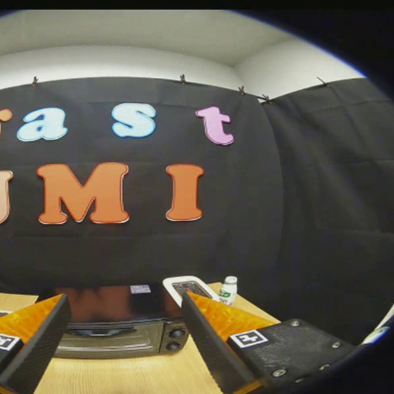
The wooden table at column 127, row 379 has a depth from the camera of 31.4 cm.
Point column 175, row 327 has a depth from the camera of 39.6 cm.
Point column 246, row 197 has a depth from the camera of 110.4 cm.
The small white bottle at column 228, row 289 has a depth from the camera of 68.5 cm.
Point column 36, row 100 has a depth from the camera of 71.4 cm.
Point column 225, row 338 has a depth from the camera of 8.5 cm.
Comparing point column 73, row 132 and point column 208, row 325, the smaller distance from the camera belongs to point column 208, row 325.
